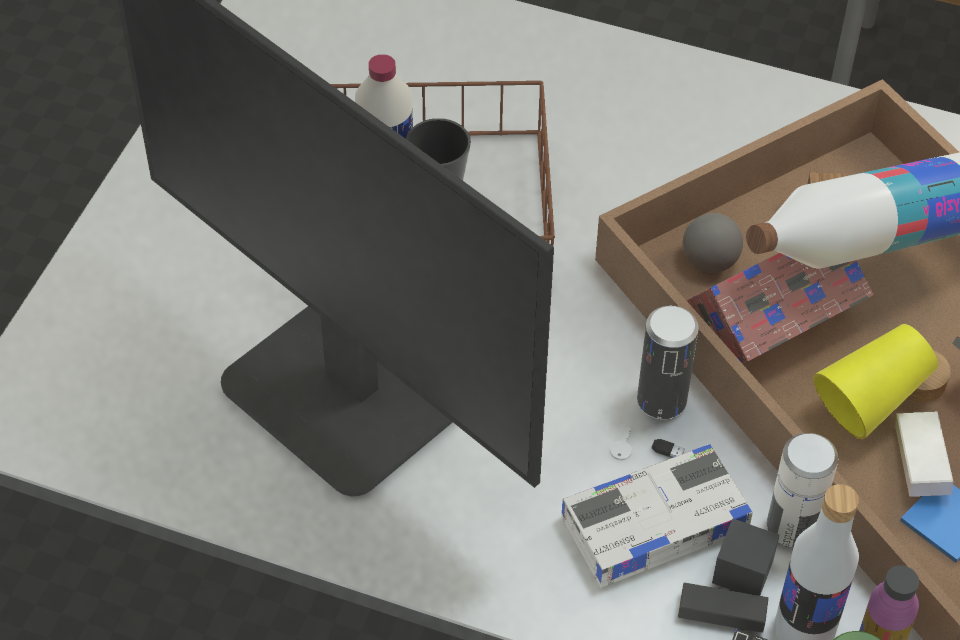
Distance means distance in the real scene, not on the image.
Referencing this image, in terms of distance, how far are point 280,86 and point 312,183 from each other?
0.356 feet

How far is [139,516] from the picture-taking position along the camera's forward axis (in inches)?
77.27

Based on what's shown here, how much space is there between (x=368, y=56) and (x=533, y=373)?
2.595 feet

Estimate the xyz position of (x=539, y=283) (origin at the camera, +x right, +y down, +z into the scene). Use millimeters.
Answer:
(49, -30, 1600)

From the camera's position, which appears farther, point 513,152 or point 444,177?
point 513,152

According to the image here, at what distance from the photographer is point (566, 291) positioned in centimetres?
214.8

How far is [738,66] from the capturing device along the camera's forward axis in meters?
2.369

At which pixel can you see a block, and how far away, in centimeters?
(723, 607), 187.9 centimeters

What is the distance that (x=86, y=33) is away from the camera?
11.250 feet

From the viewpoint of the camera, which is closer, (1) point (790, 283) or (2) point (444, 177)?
(2) point (444, 177)

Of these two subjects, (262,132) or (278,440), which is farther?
(278,440)

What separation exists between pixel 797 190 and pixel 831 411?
238mm

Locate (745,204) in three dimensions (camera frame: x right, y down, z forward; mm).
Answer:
(306, -133, 2226)

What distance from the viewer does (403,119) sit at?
216.6 cm

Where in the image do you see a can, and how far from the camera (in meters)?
[667, 362], 1.959 meters

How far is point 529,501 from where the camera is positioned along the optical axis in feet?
6.488

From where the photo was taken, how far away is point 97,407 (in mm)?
2046

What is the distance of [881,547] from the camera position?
187.7cm

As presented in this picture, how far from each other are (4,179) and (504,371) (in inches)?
67.23
